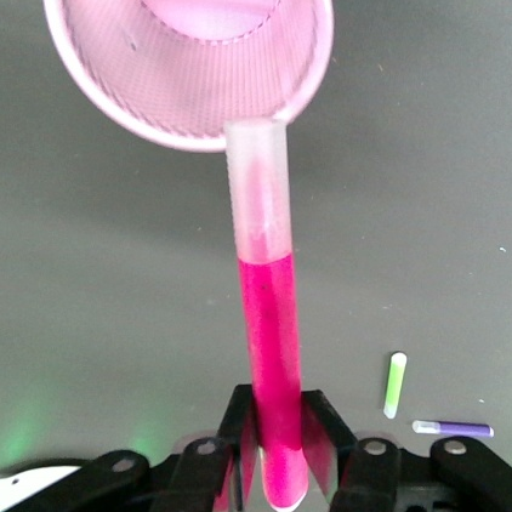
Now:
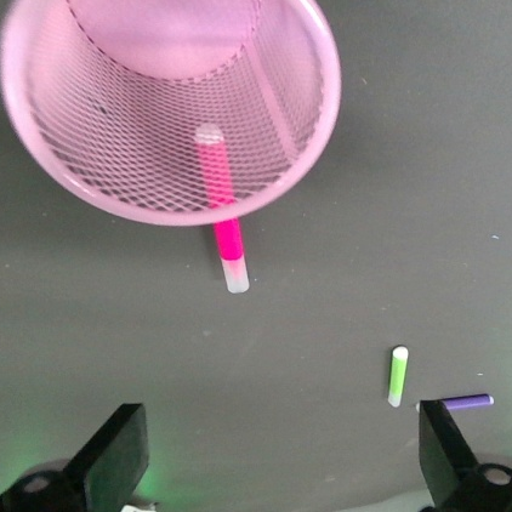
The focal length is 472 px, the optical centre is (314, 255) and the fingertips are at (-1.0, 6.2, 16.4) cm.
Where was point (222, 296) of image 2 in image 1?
[227, 268]
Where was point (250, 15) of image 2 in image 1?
out of view
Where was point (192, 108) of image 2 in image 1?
[215, 65]
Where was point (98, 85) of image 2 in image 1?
[134, 28]
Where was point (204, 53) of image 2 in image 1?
[233, 18]
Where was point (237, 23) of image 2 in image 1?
out of view
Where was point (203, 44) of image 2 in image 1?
[233, 9]
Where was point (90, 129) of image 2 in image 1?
[119, 56]
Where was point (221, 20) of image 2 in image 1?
out of view
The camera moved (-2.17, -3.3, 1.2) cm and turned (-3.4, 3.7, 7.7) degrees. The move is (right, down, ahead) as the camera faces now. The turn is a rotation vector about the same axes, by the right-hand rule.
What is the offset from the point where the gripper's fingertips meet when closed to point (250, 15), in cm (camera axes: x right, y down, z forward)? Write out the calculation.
Same point in image 1: out of view, so can't triangulate
Depth by eye ≈ 20.2 cm
Right of the camera = (x - centre x) * depth / focal length = (250 - 314) * 20.2 / 472 = -2.7 cm
Down from the camera = (y - centre y) * depth / focal length = (15 - 255) * 20.2 / 472 = -10.3 cm
From the fingertips = (right, down, depth) - fingertips = (-2.7, -10.3, 20.2) - (-1.0, 6.2, 16.4) = (-1.7, -16.5, 3.8) cm
If I closed now, would that point be between the fingertips? no
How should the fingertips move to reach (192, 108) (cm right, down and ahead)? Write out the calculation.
Same point in image 1: (215, 65)
Lens distortion: small
Corrected for the turn = (215, 65) rotated by (3.4, -3.7, -7.7) degrees = (152, 46)
Disparity in y = 46 - 108 = -62 px
Pixels from centre = 46 - 255 = -209 px
Depth = (focal length * move down - pixels from centre * move ahead) / disparity = (472 * (-3.3) - (-209) * 1.2) / (-62) = (-1557.6 - (-250.8)) / (-62) = -1306.8 / (-62) = 21.1 cm
Right of the camera = (x - centre x) * depth / focal length = (192 - 314) * 21.1 / 472 = -5.5 cm
Down from the camera = (y - centre y) * depth / focal length = (108 - 255) * 21.1 / 472 = -6.6 cm
From the fingertips = (right, down, depth) - fingertips = (-5.5, -6.6, 21.1) - (-1.0, 6.2, 16.4) = (-4.5, -12.8, 4.7) cm
If I closed now, would that point be between the fingertips? no
